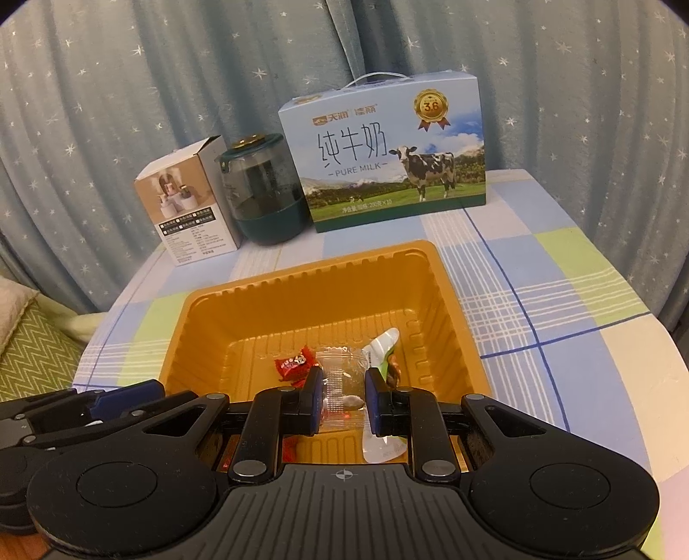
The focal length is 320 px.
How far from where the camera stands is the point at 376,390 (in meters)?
0.11

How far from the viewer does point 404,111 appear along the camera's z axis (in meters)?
0.37

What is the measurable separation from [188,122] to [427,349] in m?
0.66

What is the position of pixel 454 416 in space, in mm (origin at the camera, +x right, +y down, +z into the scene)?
(32, 35, 86)

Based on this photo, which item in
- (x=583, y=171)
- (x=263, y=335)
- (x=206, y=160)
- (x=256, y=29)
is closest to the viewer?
(x=263, y=335)

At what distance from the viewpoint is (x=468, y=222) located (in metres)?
0.43

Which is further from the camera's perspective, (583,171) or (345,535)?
(583,171)

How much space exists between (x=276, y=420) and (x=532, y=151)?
0.74 metres

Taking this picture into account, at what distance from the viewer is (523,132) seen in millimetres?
529

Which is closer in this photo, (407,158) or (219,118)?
(407,158)

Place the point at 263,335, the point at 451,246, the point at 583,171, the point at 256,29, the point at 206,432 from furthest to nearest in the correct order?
the point at 583,171 > the point at 256,29 > the point at 451,246 > the point at 263,335 > the point at 206,432

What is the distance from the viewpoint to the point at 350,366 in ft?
0.46

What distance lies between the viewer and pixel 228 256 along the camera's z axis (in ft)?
1.70

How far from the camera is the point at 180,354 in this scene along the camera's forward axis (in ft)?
0.94

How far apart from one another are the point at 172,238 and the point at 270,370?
33.9 cm

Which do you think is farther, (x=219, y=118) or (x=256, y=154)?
(x=219, y=118)

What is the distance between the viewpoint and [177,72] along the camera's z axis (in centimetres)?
47.9

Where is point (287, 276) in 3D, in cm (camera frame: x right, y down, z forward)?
(-5.6, -2.1, 31.7)

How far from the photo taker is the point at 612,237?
0.75m

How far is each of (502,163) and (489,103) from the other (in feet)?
0.43

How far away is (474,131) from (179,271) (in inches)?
20.95

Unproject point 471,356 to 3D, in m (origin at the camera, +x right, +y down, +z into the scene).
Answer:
(0.089, 0.040, 0.210)
